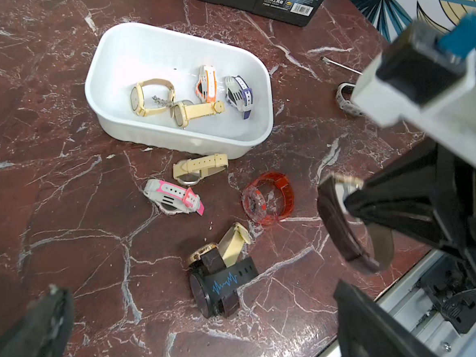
please estimate depth for the beige watch near (191, 169)
34.9 cm
Estimate the left/right move needed to align the gripper with the beige watch near (191, 169).
left 1.4 cm
